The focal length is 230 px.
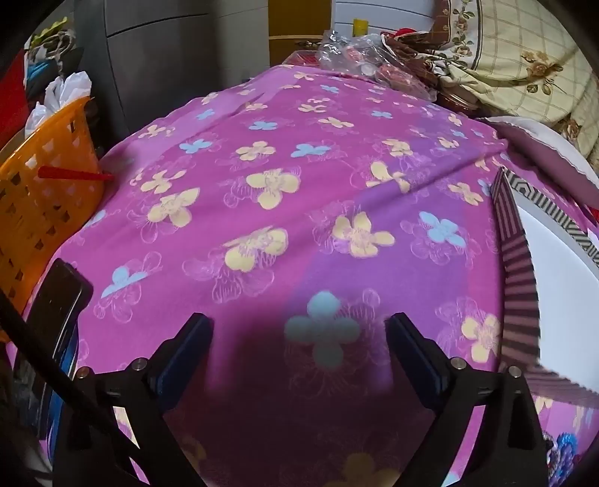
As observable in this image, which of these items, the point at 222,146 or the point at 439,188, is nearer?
the point at 439,188

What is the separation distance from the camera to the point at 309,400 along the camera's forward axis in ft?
0.304

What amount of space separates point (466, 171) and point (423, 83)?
0.550 metres

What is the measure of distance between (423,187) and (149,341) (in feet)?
0.800

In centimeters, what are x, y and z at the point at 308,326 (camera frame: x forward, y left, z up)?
(11.5, -0.4, -3.9)

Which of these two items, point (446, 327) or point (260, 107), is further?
point (260, 107)

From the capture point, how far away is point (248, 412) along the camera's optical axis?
0.288ft

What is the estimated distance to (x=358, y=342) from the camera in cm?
11.0

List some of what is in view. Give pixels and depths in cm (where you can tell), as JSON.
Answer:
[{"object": "open striped box", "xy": [519, 270]}, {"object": "orange basket", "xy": [41, 202]}, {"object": "dark phone-like slab", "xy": [56, 300]}, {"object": "pink flowered bedsheet", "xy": [285, 210], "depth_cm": 15.6}]

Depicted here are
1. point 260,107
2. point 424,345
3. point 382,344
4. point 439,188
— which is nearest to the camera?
point 424,345

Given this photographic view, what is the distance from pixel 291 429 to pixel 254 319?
0.197 feet

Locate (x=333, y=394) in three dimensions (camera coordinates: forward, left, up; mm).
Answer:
(94, -16, -69)

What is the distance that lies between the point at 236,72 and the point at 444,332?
1.592 meters

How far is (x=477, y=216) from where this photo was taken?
172 millimetres

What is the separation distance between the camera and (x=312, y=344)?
11.0 centimetres

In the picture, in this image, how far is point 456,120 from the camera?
0.361 meters

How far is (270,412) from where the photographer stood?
0.290 feet

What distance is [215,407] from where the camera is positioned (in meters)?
0.088
